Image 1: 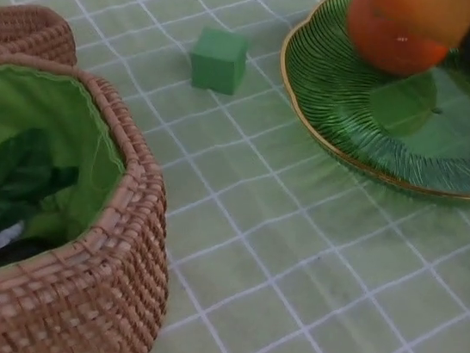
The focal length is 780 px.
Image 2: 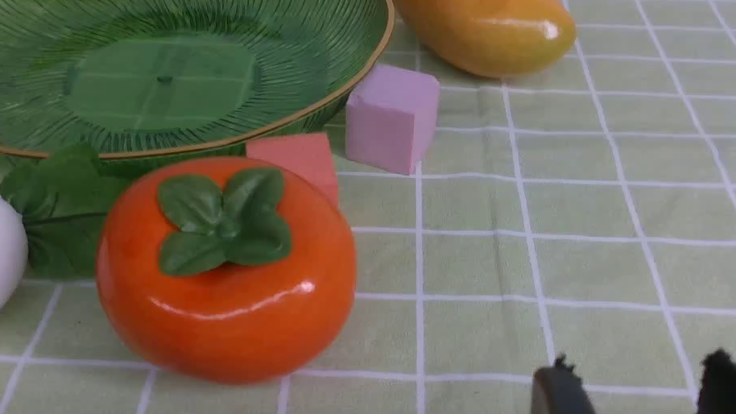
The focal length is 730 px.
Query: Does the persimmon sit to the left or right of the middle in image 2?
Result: left
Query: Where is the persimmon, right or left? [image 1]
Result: right
